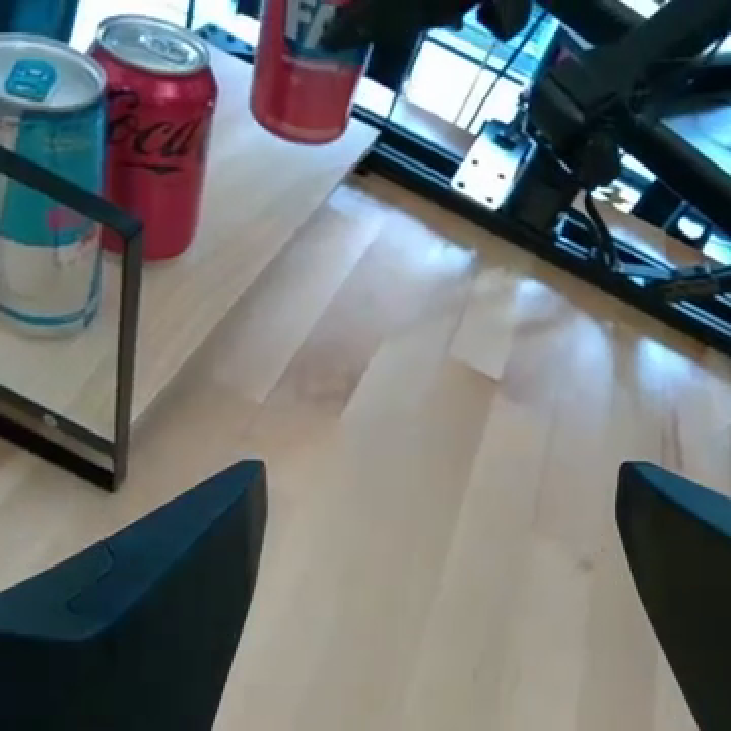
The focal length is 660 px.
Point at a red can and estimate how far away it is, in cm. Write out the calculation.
Pixel: (303, 78)
Opposite edges: (257, 60), (359, 77)
Span in pixels = sqrt((359 - 257)^2 + (77 - 60)^2) = 103 px
Actual span: about 5.9 cm
Depth = focal length * actual span / span in pixels = 660 * 5.9 / 103 = 37.8 cm
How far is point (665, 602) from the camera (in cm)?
9.1
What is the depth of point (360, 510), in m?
0.389
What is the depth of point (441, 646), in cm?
35.2
